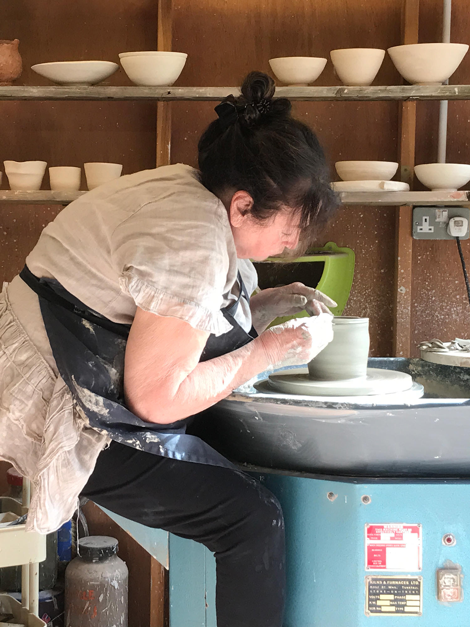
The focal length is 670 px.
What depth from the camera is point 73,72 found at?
2.08 m

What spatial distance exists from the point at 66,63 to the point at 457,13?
1.31 metres

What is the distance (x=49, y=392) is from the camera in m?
1.16

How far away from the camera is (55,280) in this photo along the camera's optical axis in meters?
1.17

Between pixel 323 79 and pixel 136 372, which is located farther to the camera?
pixel 323 79

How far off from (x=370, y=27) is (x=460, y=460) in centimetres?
171

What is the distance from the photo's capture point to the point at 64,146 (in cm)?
240

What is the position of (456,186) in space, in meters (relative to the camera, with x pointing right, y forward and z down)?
(0.69, 2.08, -0.39)

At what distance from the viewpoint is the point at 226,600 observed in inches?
45.8

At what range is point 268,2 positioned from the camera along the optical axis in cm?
232

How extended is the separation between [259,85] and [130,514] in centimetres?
80

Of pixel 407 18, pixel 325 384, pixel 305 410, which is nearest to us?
pixel 305 410

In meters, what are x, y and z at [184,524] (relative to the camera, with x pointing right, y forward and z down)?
(-0.09, 1.19, 0.37)

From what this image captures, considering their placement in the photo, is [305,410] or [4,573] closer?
[305,410]

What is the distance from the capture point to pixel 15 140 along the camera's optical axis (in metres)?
2.41

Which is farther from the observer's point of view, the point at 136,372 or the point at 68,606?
the point at 68,606

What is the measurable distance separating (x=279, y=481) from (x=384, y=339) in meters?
1.29

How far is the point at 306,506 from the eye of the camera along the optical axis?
1156 millimetres

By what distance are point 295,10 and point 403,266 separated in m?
0.96

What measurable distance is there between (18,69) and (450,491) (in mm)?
1848

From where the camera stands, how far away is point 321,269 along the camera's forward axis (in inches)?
90.7

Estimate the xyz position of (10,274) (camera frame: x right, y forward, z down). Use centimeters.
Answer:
(-81, 244, -14)

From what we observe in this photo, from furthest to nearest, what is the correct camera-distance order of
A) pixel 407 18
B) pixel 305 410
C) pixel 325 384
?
pixel 407 18 > pixel 325 384 > pixel 305 410
